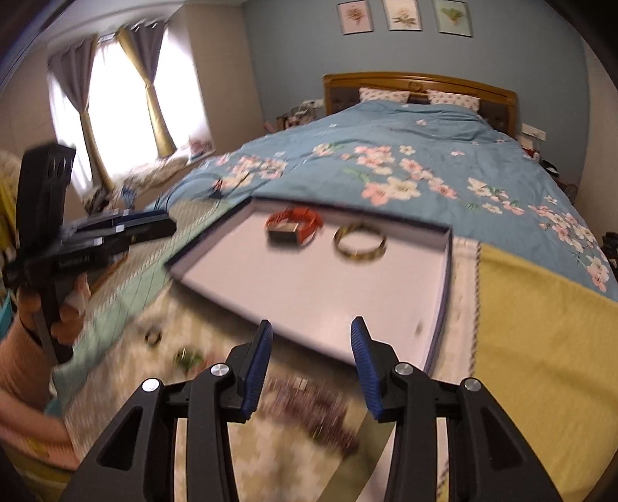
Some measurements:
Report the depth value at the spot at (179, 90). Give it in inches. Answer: approx. 68.1 inches
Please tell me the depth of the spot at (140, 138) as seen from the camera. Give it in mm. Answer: approx. 1701 millimeters
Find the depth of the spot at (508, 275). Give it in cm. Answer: approx. 19.9 centimeters
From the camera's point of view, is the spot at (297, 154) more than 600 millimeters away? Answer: yes
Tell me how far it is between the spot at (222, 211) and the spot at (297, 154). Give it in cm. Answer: approx. 66.4 centimeters
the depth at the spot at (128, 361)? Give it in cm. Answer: approx. 18.8 centimeters
